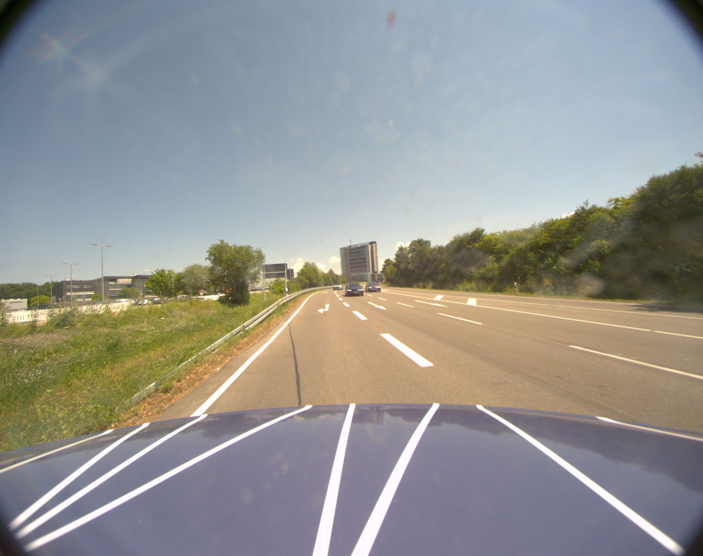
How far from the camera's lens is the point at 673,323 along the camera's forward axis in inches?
318

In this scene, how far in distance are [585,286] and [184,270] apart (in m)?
67.0

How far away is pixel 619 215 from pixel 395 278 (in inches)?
2192

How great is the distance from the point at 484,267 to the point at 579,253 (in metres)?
12.3

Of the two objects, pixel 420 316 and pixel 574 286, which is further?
pixel 574 286

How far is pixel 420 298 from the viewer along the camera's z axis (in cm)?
2122

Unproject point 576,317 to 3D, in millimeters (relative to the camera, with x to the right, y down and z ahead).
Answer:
(8831, 1437, 9747)

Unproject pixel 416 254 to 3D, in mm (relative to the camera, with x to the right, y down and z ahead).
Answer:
(12652, -5255, 49381)

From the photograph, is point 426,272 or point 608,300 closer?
point 608,300

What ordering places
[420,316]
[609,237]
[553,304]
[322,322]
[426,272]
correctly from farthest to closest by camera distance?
[426,272] → [609,237] → [553,304] → [420,316] → [322,322]

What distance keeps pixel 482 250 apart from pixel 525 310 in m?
23.2

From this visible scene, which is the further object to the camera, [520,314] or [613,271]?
[613,271]

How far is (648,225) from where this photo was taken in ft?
48.7

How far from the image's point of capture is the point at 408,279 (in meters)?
57.5

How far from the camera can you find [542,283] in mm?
21338

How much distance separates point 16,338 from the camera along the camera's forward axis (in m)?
9.74

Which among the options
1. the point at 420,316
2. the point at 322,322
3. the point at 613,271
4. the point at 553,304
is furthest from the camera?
the point at 613,271

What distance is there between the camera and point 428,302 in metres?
17.9

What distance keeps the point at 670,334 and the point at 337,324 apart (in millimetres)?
9764

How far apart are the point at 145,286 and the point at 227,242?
56.2 m

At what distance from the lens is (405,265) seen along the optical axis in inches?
2348

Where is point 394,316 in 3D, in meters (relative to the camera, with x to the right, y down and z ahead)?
(1.93, 1.67, 11.54)

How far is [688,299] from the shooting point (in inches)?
493
